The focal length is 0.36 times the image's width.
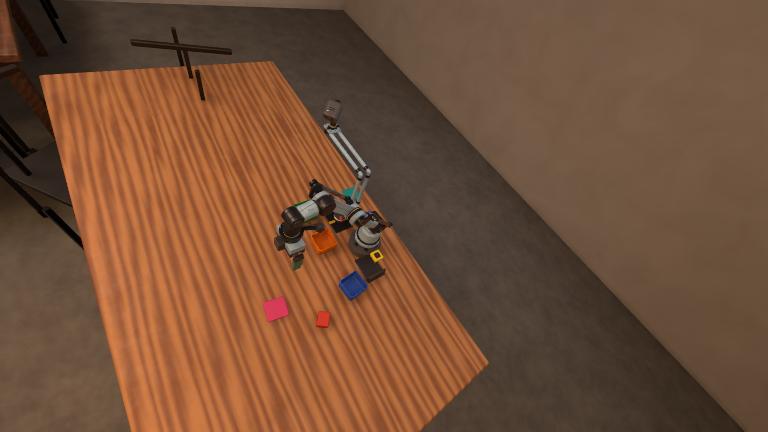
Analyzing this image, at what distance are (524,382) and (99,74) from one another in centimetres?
329.3

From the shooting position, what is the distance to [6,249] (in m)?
1.722

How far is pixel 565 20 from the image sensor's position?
8.274 feet

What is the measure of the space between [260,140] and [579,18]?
2.687 m

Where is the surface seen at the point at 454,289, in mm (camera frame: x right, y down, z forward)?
(575, 600, 2444)

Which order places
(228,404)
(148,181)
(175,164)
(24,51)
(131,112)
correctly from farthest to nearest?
(24,51), (131,112), (175,164), (148,181), (228,404)

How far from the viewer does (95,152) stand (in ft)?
4.522

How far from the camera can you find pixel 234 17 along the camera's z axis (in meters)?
3.734

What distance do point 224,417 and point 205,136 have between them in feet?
4.360

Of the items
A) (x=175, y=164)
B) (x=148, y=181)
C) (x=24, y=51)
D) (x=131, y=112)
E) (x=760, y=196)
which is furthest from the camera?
(x=24, y=51)

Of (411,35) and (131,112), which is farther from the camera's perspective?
(411,35)

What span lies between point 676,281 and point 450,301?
193.9 cm

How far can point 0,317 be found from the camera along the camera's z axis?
155.2cm

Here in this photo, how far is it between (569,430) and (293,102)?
9.583ft

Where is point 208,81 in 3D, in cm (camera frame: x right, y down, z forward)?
(-108.5, -83.1, 185.2)

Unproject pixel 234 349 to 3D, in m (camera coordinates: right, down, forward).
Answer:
(-0.552, 0.493, 1.105)

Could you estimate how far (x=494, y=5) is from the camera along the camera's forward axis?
9.614 ft

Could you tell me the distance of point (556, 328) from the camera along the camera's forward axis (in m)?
2.520

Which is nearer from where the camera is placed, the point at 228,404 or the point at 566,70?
the point at 228,404

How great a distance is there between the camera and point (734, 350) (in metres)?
2.369

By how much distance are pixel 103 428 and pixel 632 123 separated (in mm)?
3893

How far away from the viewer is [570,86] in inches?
104.41

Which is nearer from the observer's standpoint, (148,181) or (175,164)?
(148,181)
